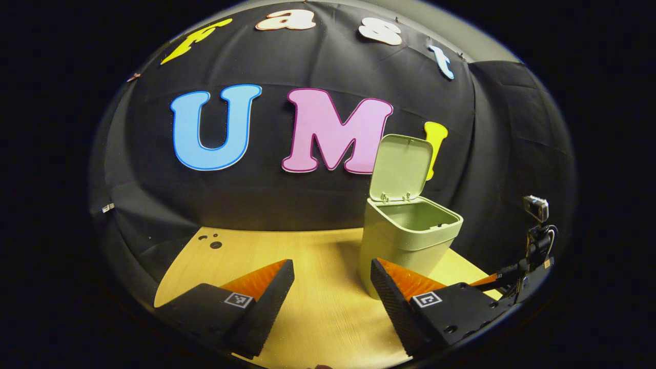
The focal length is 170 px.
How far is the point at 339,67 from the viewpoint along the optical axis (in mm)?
392

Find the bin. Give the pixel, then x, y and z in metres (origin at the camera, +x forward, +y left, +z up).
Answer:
(405, 241), at (0.252, -0.134, -0.103)

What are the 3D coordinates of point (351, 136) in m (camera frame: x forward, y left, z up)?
(0.498, -0.075, 0.192)

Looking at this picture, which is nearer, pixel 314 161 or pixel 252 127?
pixel 252 127

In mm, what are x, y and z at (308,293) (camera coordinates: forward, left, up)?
(358, 55, -322)

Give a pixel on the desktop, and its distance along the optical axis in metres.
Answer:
(307, 256), 0.523 metres

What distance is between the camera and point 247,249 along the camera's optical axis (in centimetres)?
51.8

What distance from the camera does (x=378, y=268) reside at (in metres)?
0.12

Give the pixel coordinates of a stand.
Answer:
(535, 225)

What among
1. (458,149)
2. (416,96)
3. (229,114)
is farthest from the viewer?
(458,149)

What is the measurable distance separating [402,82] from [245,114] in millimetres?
552

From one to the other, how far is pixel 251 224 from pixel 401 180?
1.864 ft

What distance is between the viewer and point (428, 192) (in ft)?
2.22

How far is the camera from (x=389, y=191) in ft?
1.40

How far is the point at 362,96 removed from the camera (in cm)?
44.8

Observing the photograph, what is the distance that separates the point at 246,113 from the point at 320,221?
1.678ft

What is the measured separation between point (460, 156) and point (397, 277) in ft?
2.88

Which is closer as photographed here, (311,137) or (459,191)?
(311,137)

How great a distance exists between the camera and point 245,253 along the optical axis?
493 mm

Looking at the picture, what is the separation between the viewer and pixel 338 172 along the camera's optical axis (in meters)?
0.55
